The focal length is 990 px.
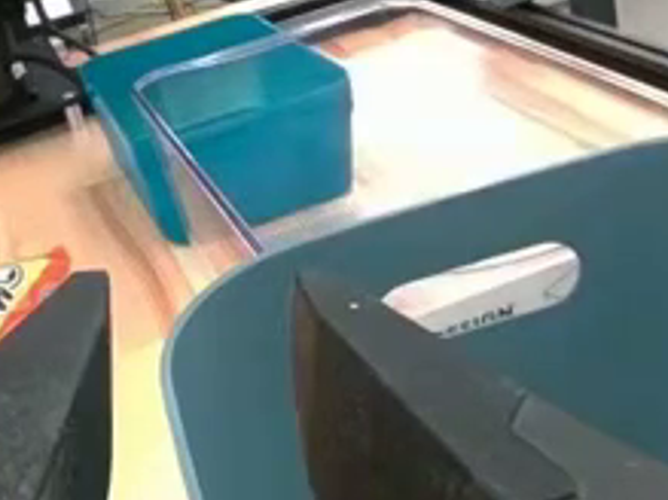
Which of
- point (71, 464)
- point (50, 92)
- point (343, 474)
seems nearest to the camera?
point (71, 464)

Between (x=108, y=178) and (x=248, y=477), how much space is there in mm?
403

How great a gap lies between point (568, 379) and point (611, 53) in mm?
381

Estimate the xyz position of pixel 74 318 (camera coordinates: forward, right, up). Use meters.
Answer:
(0.089, -0.024, -0.006)

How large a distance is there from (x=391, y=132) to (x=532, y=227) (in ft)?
1.118

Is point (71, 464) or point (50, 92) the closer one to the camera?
point (71, 464)

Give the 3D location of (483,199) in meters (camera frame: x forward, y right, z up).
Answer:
(0.283, 0.039, 0.014)

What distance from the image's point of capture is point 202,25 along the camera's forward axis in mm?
668

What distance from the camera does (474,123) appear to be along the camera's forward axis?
0.617 metres

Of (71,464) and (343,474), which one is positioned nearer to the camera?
(71,464)

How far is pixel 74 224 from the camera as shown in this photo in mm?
582

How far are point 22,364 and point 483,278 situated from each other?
0.721 ft

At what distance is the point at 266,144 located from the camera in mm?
509

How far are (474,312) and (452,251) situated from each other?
0.73 inches

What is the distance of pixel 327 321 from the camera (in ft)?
0.315

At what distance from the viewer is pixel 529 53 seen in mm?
688

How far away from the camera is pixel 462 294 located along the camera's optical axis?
0.285 metres

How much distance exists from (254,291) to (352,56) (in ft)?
1.701

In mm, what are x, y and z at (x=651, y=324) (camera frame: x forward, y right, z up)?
(308, 87, -20)

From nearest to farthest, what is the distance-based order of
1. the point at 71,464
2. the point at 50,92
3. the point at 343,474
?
1. the point at 71,464
2. the point at 343,474
3. the point at 50,92

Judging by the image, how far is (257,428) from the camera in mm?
264

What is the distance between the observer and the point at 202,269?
513 mm
